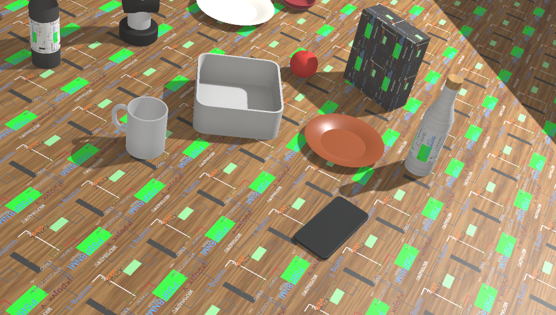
Q1. The phone at (331, 228) vs the bin at (239, 92), which is nearer the lens?
A1. The phone is in front.

Q2. Of the spot at pixel (341, 300) and the plate at (344, 140), which lies nearer to the camera?
A2. The spot at pixel (341, 300), it seems.

Q3. Along the viewing direction, how far away is the bottle at (433, 130)?
A3. I'd say 4.4 feet.

